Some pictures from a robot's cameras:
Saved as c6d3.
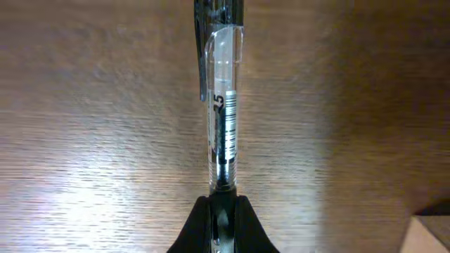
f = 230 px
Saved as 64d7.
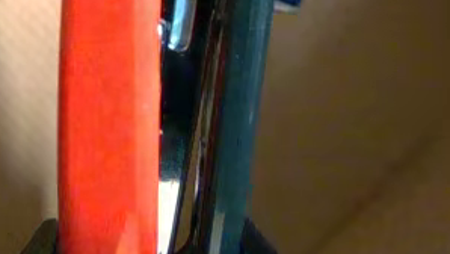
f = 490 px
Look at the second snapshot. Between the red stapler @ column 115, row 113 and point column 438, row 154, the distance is 5.1 inches.
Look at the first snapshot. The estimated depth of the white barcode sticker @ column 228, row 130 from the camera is 3.2 inches.
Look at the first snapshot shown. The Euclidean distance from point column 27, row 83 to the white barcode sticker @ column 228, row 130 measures 3.6 inches.
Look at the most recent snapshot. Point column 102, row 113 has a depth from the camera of 2.3 inches.
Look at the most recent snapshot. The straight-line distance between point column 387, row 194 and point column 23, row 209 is 4.6 inches.
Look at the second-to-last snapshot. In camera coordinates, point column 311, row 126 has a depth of 4.0 inches.
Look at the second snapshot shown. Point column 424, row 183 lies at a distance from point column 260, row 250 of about 3.9 inches.
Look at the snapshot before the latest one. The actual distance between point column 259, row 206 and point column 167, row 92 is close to 2.9 inches.
